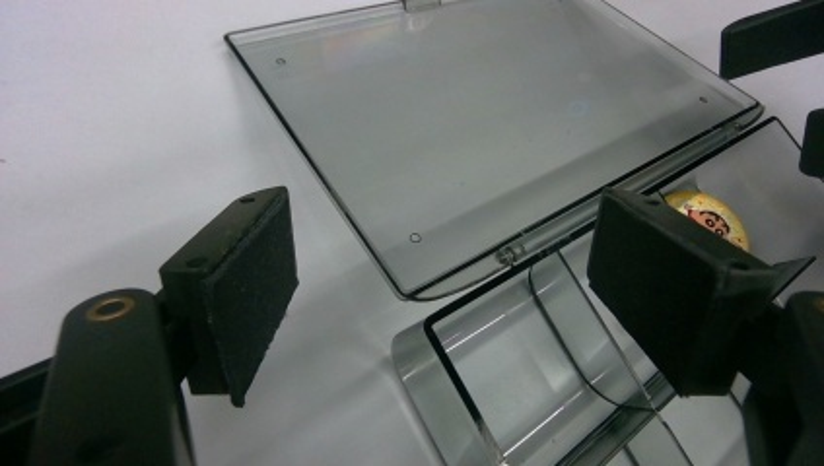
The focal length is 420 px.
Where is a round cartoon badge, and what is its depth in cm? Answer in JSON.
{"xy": [696, 204], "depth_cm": 18.8}
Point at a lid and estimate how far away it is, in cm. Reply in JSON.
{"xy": [471, 109], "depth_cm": 18.6}
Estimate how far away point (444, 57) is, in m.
0.192
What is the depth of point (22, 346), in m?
0.111
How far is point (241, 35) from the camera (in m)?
0.163
